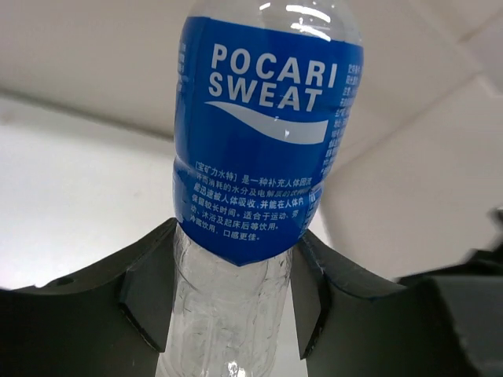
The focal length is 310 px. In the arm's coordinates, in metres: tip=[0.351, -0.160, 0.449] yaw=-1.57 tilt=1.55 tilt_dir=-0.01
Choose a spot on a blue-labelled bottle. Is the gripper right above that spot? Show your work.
Blue-labelled bottle: at (269, 70)
Spot straight below the gripper: (56, 355)
Error right in the image ≈ -0.042 m (measured parallel to the ground, though from here the point appears right of the landing spot)
Error up in the image ≈ -0.008 m (measured parallel to the ground, though from here the point appears above the landing spot)
Image right, in the arm's axes = (cos(yaw), sin(yaw)) = (cos(-1.57), sin(-1.57)) = (0.001, -1.000)
Image up, in the arm's axes = (-sin(yaw), cos(yaw)) = (1.000, 0.001)
Move = error right · image right + error up · image up = -0.042 · (0.001, -1.000) + (-0.008) · (1.000, 0.001) = (-0.008, 0.042) m
New position = tip + move = (0.351, -0.160) + (-0.008, 0.042) = (0.343, -0.118) m
Distance to move = √((-0.008)² + 0.042²) = 0.043 m
Lined up (within 0.02 m)? 0.043 ≥ 0.02, so no
